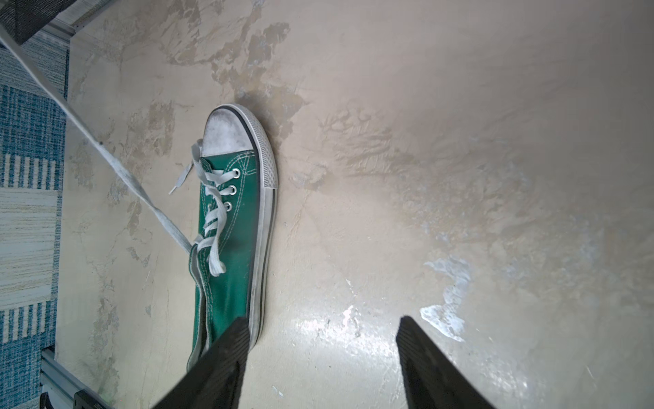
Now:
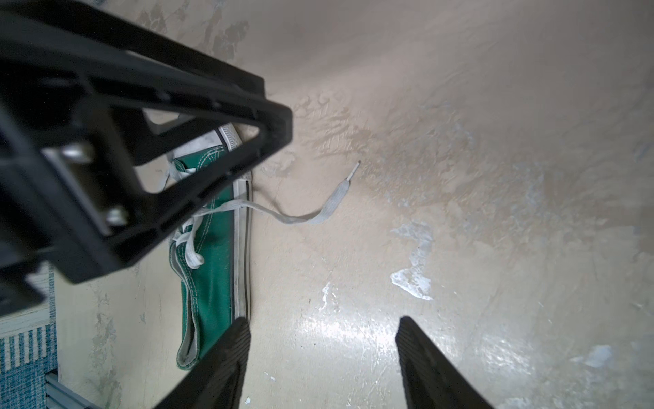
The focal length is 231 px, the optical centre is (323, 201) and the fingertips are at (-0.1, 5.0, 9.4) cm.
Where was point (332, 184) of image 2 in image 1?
[365, 206]
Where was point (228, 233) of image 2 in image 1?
[249, 241]
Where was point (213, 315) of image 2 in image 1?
[227, 324]
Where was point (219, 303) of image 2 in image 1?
[234, 313]
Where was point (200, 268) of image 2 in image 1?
[220, 276]
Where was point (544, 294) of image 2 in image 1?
[591, 357]
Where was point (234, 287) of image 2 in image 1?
[251, 297]
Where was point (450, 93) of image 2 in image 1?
[506, 129]
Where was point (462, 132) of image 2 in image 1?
[515, 172]
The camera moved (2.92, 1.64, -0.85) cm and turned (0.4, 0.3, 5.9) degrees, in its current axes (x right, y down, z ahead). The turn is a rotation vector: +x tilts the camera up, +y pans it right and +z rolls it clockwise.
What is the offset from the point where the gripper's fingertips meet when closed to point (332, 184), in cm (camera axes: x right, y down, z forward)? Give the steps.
Same point in image 1: (365, 206)
Lens distortion: small
Without the rotation = (365, 206) rotated by (-0.4, -0.3, -5.9) degrees = (364, 203)
Shift in x = 364 - 332 = 32 px
Pixels from centre = 364 - 323 = 41 px
Depth = (focal length × move right - pixels from centre × move ahead) / shift = (231 × 2.92 - 41 × (-0.85)) / 32 = (674.52 - (-34.85)) / 32 = 709.37 / 32 = 22.2 cm
Right of the camera = (x - centre x) × depth / focal length = (332 - 323) × 22.2 / 231 = 0.9 cm
Down from the camera = (y - centre y) × depth / focal length = (184 - 201) × 22.2 / 231 = -1.6 cm
Offset = (right, down, depth) - fingertips = (0.9, -1.6, 22.2) - (-0.1, 5.0, 9.4) = (1.0, -6.6, 12.8) cm
Between the fingers? no
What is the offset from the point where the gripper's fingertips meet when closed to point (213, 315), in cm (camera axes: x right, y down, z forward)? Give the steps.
Same point in image 1: (227, 324)
Lens distortion: small
Without the rotation = (227, 324) rotated by (-0.4, -0.3, -5.9) degrees = (239, 336)
Shift in x = 239 - 213 = 26 px
Pixels from centre = 239 - 323 = -84 px
Depth = (focal length × move right - pixels from centre × move ahead) / shift = (231 × 2.92 - (-84) × (-0.85)) / 26 = (674.52 - 71.4) / 26 = 603.12 / 26 = 23.2 cm
Right of the camera ≈ -11.1 cm
Down from the camera ≈ 10.8 cm
Offset = (right, down, depth) - fingertips = (-11.1, 10.8, 23.2) - (-0.1, 5.0, 9.4) = (-11.0, 5.8, 13.8) cm
Between the fingers? no
